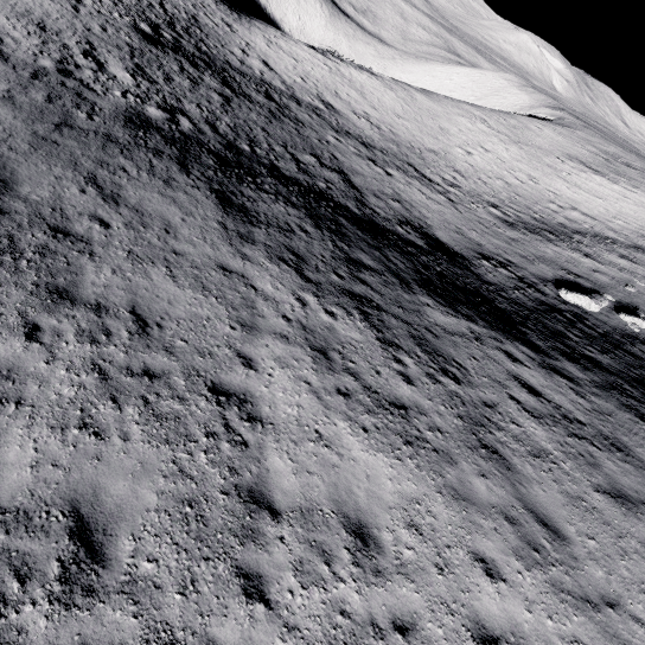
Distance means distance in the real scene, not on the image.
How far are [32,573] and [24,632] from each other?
0.60m

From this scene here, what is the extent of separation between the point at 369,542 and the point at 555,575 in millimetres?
3574

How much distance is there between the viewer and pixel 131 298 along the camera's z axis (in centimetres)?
850

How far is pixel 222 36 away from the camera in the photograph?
29588mm

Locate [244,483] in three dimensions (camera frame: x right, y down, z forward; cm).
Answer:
(-135, 275, 667)

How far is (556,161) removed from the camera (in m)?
40.0

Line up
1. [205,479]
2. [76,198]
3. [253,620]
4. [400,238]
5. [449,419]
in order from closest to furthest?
[253,620], [205,479], [449,419], [76,198], [400,238]

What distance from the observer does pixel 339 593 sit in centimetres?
601

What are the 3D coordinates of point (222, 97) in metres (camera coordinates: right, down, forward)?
(-5.95, -13.33, 21.43)

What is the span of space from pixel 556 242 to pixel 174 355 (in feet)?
86.7

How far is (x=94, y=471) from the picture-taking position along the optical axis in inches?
232

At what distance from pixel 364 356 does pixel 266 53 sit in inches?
1320

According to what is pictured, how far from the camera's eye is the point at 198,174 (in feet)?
45.5

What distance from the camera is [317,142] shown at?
23.9 meters

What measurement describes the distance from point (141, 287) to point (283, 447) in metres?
5.02

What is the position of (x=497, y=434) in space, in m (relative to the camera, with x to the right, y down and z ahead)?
(4.21, 2.68, 9.57)

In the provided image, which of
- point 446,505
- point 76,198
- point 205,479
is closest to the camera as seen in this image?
point 205,479

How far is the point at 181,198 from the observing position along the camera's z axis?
12.2 m

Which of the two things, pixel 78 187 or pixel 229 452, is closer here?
pixel 229 452

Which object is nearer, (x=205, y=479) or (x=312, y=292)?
(x=205, y=479)

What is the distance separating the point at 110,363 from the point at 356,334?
19.8 ft

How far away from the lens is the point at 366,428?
27.3ft
